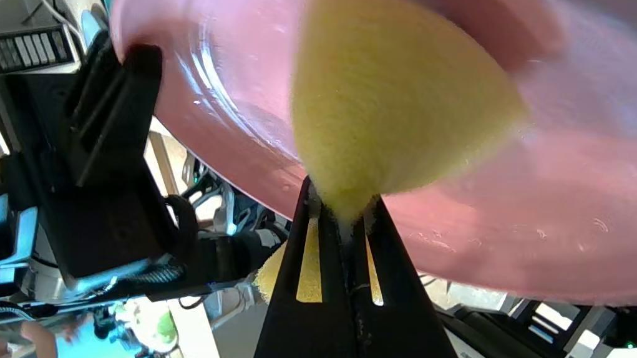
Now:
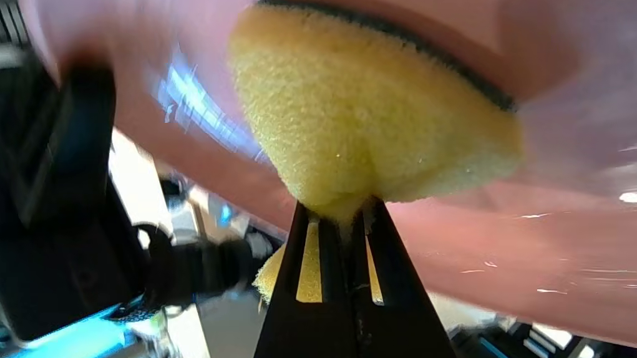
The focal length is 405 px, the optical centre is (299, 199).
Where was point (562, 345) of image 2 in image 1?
[565, 327]
